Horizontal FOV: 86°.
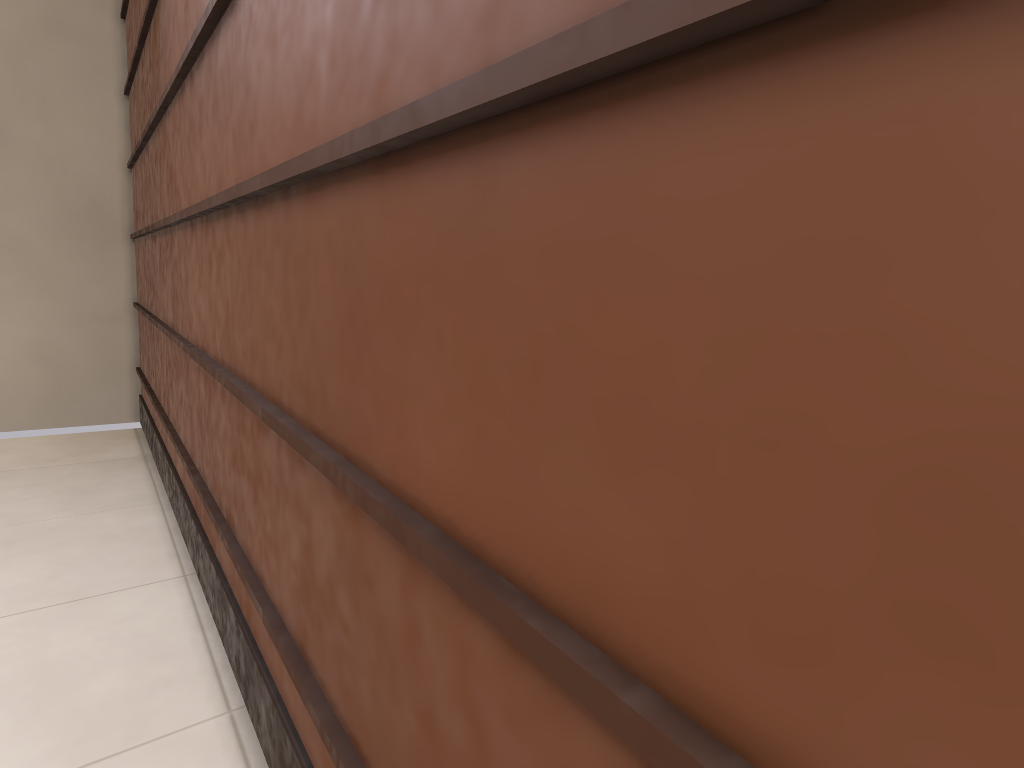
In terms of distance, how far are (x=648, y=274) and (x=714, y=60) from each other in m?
0.075

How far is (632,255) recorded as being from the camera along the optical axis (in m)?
0.219

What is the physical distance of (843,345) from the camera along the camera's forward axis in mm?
160

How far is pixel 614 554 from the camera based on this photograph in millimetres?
234

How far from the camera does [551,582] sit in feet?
0.878

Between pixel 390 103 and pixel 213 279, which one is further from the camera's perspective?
pixel 213 279

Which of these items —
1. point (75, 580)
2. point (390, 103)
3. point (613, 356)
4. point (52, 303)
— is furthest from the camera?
point (52, 303)

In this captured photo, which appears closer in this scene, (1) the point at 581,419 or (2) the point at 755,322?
(2) the point at 755,322

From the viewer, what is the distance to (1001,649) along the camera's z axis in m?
0.135

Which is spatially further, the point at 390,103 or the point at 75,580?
the point at 75,580

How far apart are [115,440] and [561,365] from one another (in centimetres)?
228.7

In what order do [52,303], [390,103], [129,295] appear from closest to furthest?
[390,103], [52,303], [129,295]

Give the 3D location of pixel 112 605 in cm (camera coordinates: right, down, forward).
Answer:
(-75.8, 42.0, 103.9)

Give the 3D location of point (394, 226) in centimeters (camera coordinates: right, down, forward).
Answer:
(-8.2, -11.0, 38.2)

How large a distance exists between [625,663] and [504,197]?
8.93 inches

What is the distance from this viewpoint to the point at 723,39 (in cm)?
18.5

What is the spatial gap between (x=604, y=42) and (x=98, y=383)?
2550 millimetres

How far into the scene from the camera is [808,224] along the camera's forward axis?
0.166 m

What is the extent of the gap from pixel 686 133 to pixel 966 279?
10.2 centimetres

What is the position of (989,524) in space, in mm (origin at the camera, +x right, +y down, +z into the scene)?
(118, 35, 136)

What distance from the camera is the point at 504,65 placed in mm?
254

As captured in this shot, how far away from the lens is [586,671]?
0.230 metres

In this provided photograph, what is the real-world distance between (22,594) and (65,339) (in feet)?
4.501
